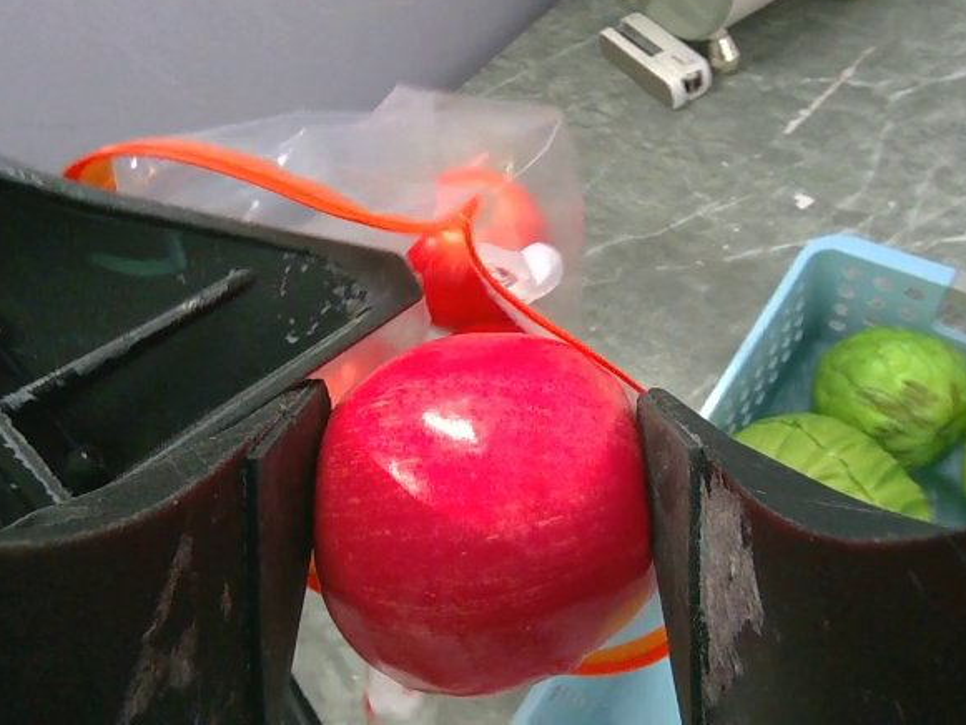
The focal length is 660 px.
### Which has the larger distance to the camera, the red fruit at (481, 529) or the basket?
basket

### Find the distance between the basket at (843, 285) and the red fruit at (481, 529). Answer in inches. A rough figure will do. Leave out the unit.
11

